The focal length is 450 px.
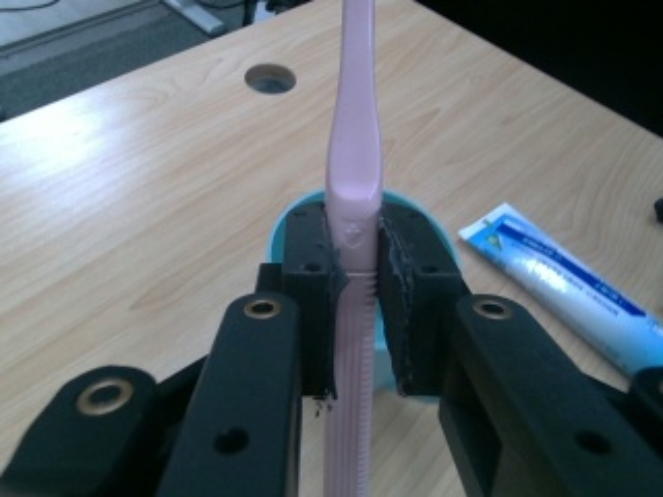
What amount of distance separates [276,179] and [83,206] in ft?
0.463

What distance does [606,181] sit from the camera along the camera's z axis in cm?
40.4

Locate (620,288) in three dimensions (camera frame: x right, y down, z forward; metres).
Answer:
(0.215, 0.030, 0.336)

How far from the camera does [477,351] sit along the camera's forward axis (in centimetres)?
6.8

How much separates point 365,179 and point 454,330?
3.6 centimetres

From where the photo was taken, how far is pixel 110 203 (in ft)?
1.054

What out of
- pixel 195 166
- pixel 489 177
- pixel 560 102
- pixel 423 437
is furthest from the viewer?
pixel 560 102

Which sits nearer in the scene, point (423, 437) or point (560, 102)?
point (423, 437)

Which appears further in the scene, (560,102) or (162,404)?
(560,102)

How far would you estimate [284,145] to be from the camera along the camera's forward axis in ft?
1.241

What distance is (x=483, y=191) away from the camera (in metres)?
0.376

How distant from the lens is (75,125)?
1.186 ft

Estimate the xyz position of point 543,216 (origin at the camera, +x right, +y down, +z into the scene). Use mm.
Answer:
(173, -26, 369)

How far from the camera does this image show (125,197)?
0.326 m

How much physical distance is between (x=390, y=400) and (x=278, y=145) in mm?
223

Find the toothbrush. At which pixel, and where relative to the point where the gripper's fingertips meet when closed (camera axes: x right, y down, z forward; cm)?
(353,197), offset (-0.3, -1.3, -1.8)

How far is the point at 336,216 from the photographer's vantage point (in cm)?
9.6

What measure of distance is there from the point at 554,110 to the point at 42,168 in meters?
0.465
